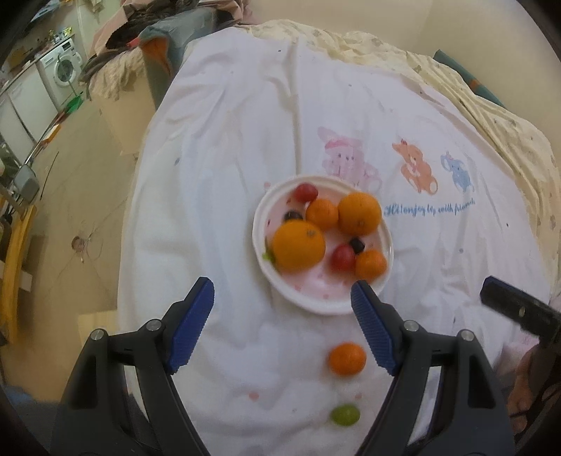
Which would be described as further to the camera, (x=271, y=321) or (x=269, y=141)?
(x=269, y=141)

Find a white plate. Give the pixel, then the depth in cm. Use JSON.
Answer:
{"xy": [326, 302], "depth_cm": 24.0}

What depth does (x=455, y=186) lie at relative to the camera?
1.231ft

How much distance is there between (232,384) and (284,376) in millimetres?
58

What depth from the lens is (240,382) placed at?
0.177 m

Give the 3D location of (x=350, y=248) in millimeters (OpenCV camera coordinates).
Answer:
(89, 31, 269)

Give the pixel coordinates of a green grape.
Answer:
(345, 415)

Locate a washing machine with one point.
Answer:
[63, 67]

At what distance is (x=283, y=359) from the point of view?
0.684 feet

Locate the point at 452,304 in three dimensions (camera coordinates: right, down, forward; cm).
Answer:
(28.1, 13.0, 25.6)

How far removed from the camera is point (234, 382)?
17.5cm

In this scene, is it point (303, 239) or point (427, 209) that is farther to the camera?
point (427, 209)

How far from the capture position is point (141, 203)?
261mm

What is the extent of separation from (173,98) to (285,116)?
22.2 cm

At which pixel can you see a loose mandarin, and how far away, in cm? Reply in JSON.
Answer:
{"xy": [347, 359], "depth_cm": 19.5}

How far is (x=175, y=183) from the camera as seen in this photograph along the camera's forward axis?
0.849ft

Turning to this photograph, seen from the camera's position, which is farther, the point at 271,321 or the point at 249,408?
the point at 271,321

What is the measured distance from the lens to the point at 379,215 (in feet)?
0.890

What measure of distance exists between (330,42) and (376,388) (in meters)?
1.099

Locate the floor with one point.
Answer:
(88, 210)

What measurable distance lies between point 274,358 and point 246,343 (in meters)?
0.036

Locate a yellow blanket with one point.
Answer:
(473, 98)

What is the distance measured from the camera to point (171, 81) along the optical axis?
0.330 m
